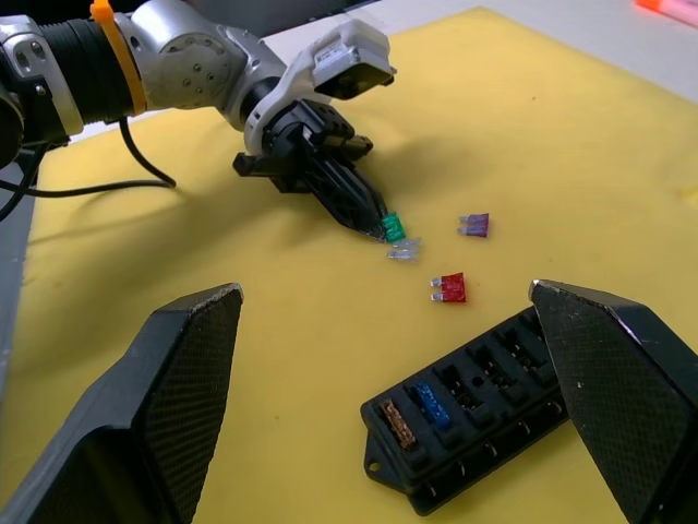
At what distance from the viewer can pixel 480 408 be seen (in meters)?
0.17

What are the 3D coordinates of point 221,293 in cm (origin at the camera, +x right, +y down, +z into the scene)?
(-2.8, 0.7, 9.3)

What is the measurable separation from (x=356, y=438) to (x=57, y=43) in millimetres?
282

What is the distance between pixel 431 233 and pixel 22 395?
26.6 centimetres

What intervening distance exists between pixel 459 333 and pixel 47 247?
0.32 metres

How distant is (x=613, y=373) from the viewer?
0.241 feet

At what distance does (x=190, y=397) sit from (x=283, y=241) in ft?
0.75

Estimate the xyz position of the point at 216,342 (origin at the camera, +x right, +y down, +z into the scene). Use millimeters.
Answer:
(-27, 16, 86)

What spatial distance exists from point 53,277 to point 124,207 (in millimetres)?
77

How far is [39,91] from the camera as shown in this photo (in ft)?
0.80

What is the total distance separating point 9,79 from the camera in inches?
9.41

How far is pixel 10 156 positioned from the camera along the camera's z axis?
0.811 feet

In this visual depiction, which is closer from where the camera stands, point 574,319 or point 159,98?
point 574,319

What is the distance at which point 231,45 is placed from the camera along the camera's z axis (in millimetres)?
310

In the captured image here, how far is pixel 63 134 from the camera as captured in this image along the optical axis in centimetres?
26.9

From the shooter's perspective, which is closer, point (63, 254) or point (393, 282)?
point (393, 282)

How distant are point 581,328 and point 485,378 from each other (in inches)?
4.24

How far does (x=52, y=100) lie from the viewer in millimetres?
252

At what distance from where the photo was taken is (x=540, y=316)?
102mm

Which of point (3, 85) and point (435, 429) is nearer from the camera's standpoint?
point (435, 429)

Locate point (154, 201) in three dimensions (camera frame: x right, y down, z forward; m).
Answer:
(-0.163, -0.049, 0.352)

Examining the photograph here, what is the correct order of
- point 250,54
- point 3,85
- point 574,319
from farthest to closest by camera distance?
point 250,54 → point 3,85 → point 574,319

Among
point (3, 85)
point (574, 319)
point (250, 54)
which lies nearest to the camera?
point (574, 319)
